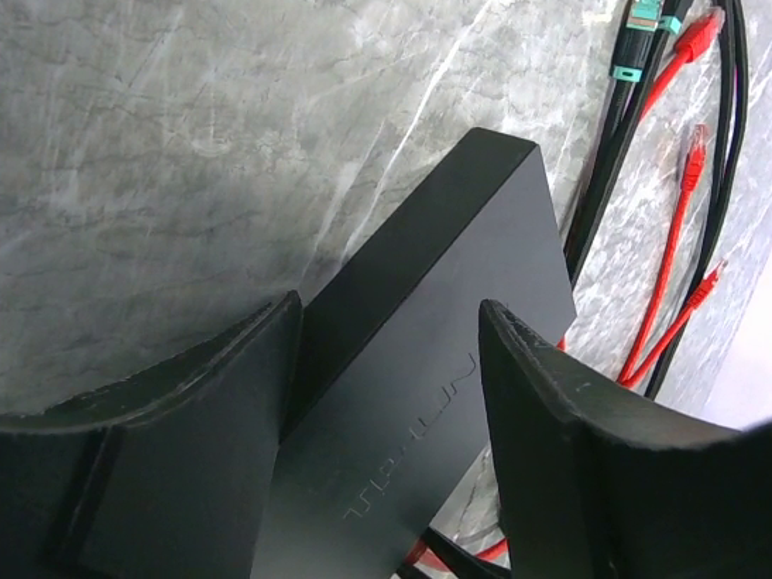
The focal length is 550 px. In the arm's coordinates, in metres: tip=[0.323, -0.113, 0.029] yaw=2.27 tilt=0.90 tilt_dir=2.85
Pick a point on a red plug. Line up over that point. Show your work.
Red plug: pixel (695, 163)
Going straight down, the gripper lands at: (381, 308)
Gap right in the image ~ 0.268 m
Gap up in the image ~ -0.016 m (measured parallel to the ground, though from here the point appears above the landing spot)
Image right, in the arm's axes = (cos(yaw), sin(yaw)) = (cos(2.27), sin(2.27)) = (-0.644, 0.765)
Image up, in the arm's axes = (-sin(yaw), cos(yaw)) = (-0.765, -0.644)
Move = gap right * image right + gap up * image up = 0.268 * (-0.644, 0.765) + (-0.016) * (-0.765, -0.644) = (-0.160, 0.215) m
Target = tip + move = (0.323, -0.113) + (-0.160, 0.215) = (0.163, 0.102) m
Length of the move = sqrt((-0.160)**2 + 0.215**2) = 0.268 m
Lined up already (within 0.02 m)? 0.268 >= 0.02, so no
